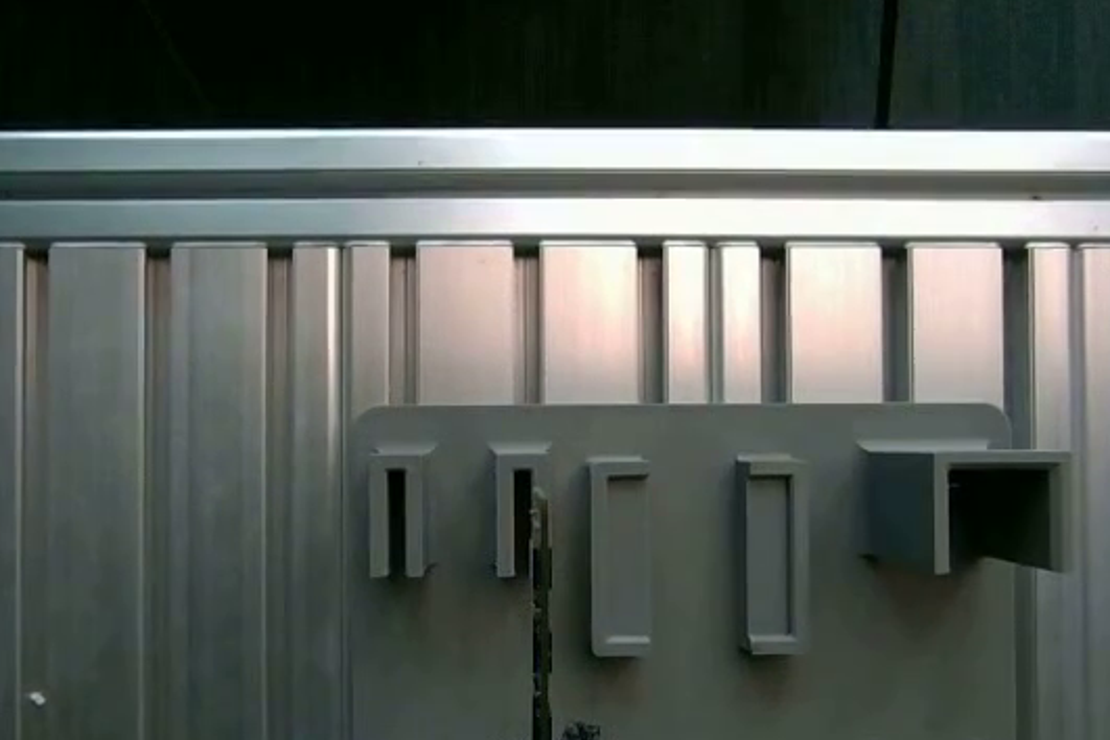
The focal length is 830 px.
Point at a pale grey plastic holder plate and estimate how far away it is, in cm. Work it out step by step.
Position in the image: (738, 646)
Edges: (350, 633), (1014, 633)
Span in the image = 1014 − 350 = 664 px
Real span ≈ 20.8 cm
Depth = focal length × real span / span in the image = 830 × 20.8 / 664 = 26.0 cm
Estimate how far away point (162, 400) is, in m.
0.26
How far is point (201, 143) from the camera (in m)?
0.26
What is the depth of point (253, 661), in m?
0.26
